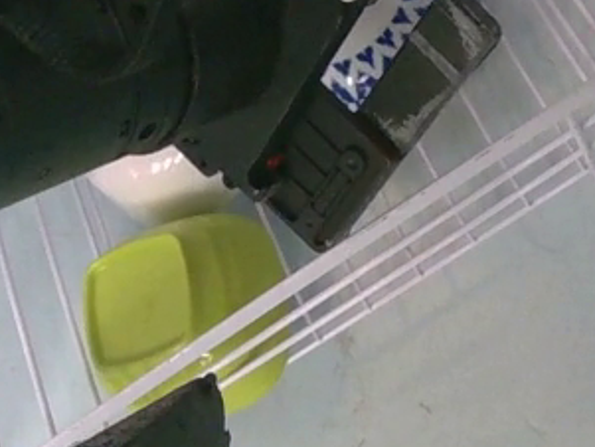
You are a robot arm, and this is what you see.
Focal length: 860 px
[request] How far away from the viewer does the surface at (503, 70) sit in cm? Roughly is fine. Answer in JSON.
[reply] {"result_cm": 43}
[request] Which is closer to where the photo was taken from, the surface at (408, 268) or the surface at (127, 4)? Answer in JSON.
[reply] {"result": "surface at (127, 4)"}
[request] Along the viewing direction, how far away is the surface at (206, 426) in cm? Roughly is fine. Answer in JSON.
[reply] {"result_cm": 14}
